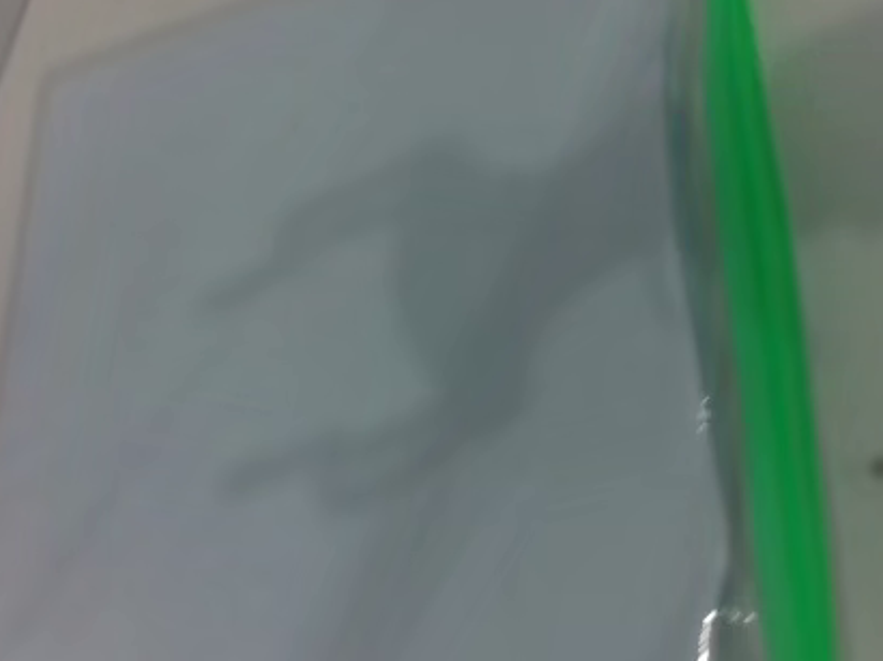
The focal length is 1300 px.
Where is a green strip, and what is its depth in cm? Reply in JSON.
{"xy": [780, 473], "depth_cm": 27.8}
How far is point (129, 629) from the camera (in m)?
0.335
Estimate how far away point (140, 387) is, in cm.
37.5
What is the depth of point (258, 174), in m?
0.397
